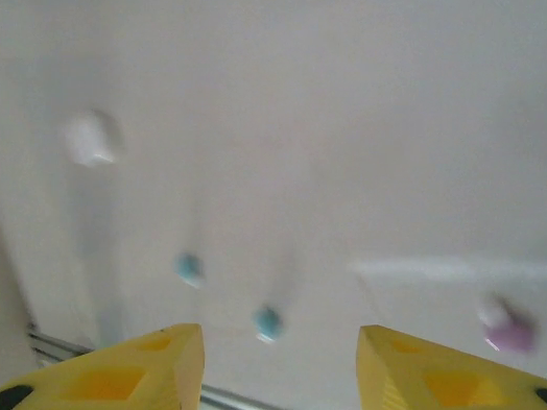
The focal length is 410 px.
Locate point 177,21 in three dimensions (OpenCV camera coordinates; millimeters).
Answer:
(-66, -127, 281)

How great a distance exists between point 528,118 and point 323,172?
109 mm

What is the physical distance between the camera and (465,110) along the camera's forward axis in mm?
186

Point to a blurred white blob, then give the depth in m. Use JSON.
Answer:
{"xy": [91, 140], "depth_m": 0.368}

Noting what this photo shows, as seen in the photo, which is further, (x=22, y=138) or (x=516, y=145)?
(x=22, y=138)

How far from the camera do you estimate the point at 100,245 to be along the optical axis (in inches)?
18.28

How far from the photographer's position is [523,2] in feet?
0.53

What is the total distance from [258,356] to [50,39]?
0.36 m

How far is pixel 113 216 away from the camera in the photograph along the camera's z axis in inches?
16.69

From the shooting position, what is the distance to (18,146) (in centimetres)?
52.5

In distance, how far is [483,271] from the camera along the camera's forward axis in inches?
8.05

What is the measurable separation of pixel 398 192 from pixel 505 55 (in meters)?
0.08

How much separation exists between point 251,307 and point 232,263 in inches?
1.51

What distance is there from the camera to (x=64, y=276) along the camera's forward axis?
565 millimetres

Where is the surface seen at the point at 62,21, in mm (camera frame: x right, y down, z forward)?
(-195, -169, 372)

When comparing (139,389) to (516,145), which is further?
(516,145)

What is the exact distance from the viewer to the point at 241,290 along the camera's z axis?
33.0 cm

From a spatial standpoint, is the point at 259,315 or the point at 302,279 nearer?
the point at 302,279

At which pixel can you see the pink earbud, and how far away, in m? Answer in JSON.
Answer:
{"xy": [507, 331], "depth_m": 0.205}
